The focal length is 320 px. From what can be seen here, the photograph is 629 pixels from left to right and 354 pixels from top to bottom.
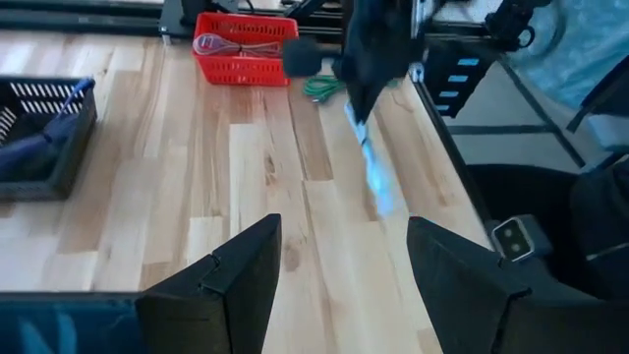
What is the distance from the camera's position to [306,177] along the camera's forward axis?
417mm

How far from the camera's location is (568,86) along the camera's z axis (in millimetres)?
2355

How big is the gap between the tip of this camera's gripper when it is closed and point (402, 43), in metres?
0.246

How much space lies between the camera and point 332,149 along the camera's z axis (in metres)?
0.452

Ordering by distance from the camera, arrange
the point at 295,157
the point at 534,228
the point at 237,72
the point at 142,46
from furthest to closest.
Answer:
1. the point at 142,46
2. the point at 237,72
3. the point at 295,157
4. the point at 534,228

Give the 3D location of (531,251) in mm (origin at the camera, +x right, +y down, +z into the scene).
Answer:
(233, 78, 343)

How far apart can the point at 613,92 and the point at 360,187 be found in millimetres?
2753

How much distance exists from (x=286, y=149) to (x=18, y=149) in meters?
0.299

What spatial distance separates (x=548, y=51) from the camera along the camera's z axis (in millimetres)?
2424

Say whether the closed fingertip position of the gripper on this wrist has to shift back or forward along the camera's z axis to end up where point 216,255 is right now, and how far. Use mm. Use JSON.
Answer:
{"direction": "back", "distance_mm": 33}

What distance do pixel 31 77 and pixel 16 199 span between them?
14.8 cm

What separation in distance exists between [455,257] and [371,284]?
288mm

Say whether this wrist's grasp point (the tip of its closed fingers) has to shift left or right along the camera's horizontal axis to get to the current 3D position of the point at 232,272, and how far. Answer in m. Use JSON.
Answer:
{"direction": "left", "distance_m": 0.028}

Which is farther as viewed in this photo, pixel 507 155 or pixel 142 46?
pixel 507 155

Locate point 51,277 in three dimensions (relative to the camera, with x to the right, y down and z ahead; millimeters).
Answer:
(-254, 94, 301)

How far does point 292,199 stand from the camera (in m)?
0.394

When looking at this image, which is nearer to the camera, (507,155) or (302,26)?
(302,26)

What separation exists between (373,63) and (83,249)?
13.69 inches

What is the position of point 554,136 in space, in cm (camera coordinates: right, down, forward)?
(161.7, -29.7, 213.9)

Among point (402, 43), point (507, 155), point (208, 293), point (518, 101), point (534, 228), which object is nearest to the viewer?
point (208, 293)

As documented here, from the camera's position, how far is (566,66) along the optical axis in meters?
2.325

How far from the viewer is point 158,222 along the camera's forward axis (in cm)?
35.0

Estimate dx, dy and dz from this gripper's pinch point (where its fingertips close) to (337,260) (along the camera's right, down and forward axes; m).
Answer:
(0.013, 0.070, 0.247)

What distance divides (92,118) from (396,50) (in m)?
0.380

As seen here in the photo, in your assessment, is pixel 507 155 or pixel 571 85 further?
pixel 571 85

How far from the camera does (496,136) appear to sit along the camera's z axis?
6.654ft

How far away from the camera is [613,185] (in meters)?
0.589
